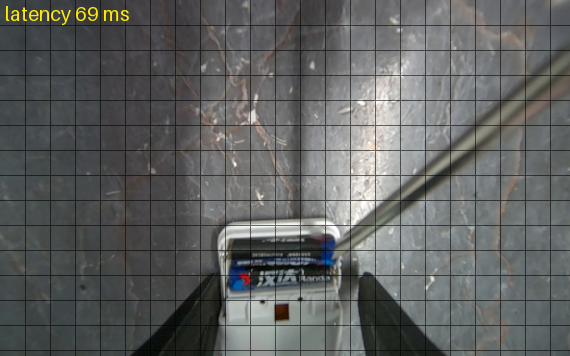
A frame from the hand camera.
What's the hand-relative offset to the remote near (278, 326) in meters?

Left: 0.004 meters, down: 0.002 meters and back: 0.015 meters.

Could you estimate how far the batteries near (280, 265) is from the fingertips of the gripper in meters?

0.020 meters.

